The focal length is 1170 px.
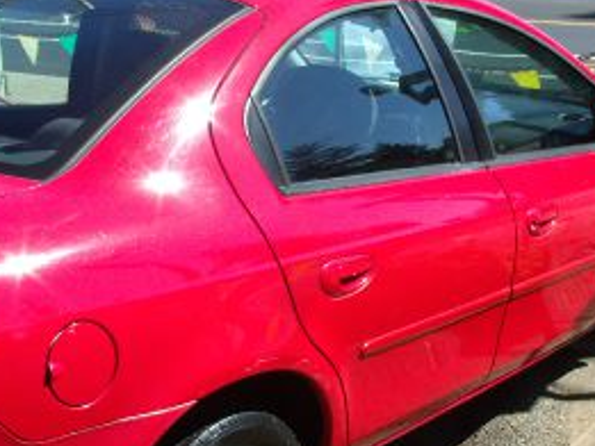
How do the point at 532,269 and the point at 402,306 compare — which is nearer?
the point at 402,306

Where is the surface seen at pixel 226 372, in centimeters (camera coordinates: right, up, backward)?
(-16, -34, -267)

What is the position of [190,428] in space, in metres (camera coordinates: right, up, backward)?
(-0.25, -0.48, -2.67)

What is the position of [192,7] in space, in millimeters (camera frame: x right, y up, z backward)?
(-276, 567, -3173)

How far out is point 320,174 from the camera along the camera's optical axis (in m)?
3.08

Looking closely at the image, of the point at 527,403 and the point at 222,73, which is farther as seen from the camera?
the point at 527,403

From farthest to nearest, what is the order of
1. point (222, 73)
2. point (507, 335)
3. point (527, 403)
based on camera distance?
point (527, 403) > point (507, 335) > point (222, 73)

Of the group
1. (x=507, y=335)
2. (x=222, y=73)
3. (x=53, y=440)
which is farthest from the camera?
(x=507, y=335)

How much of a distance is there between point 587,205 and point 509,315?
61cm

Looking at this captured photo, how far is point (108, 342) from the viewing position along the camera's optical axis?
242cm

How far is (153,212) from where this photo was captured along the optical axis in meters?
2.62

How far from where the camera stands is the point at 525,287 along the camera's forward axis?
3.81 meters

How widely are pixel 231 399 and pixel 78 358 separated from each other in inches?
20.7

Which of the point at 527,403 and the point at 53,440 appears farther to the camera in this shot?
the point at 527,403

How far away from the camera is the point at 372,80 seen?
3457mm

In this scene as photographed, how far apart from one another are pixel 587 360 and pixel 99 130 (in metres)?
2.97

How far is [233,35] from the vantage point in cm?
304

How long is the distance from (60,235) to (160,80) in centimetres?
57

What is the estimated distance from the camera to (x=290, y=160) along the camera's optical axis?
9.89 feet

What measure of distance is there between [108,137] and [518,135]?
1686 millimetres

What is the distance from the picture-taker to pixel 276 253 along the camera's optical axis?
2.82 m

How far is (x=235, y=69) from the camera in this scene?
2.97 m

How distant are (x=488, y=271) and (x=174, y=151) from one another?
1.25 m
